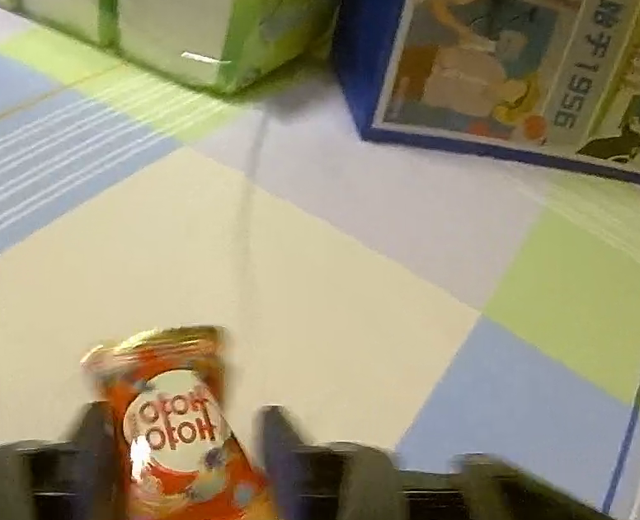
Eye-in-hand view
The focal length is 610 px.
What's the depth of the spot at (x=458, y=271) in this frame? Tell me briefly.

9.7 inches or so.

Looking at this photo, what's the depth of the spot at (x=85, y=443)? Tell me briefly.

Depth: 4.0 inches.

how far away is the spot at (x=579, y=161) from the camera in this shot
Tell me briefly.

It's roughly 12.8 inches from the lens.

